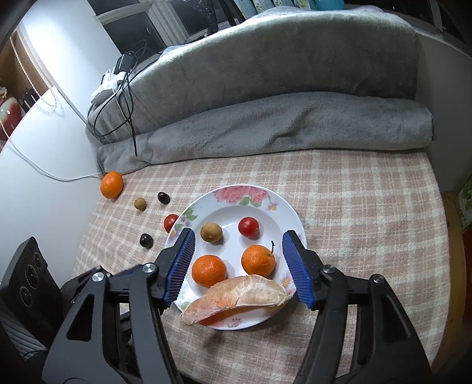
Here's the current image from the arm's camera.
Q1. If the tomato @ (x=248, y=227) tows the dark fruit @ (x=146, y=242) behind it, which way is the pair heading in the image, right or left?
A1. right

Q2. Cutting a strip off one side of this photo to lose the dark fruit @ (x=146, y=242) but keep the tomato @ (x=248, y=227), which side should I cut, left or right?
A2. left

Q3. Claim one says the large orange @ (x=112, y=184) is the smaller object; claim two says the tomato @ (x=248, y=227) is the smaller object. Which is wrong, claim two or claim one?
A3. claim one

